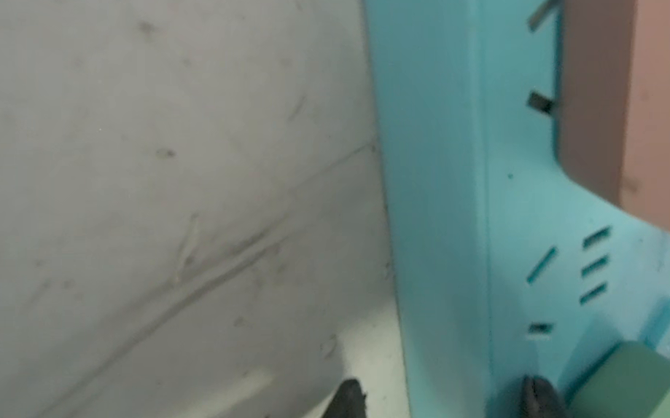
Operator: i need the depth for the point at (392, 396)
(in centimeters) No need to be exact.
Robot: 12
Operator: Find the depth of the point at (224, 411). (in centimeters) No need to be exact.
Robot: 10
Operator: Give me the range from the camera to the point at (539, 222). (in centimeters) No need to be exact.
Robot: 8
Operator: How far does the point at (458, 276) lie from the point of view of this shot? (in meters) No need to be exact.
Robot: 0.08
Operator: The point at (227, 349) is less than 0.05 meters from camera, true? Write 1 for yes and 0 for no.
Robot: 0
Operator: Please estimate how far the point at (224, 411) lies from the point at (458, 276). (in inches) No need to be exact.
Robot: 2
